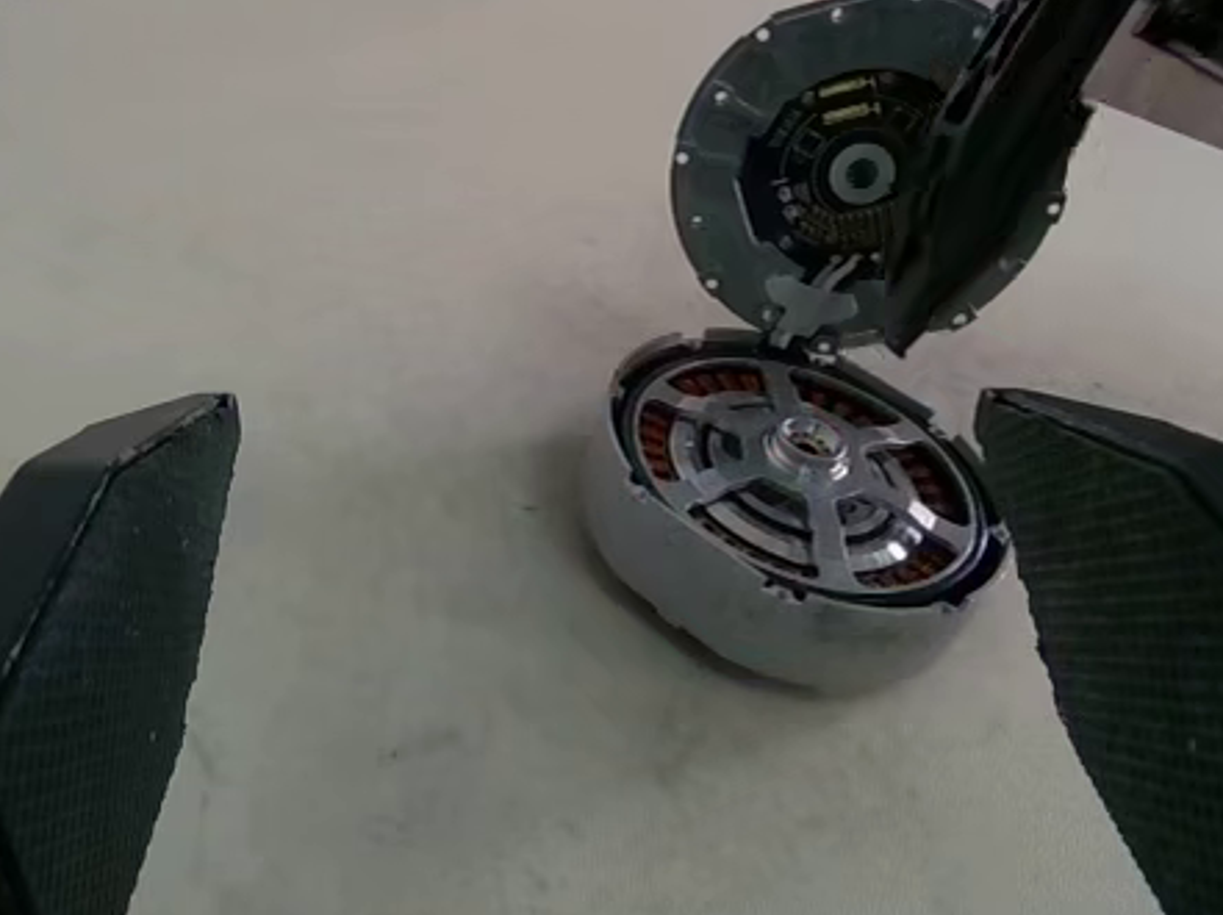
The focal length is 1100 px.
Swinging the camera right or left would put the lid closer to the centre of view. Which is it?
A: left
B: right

B

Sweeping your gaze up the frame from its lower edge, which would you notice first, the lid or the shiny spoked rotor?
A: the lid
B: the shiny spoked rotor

B

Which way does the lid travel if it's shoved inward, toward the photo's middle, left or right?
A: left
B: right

A

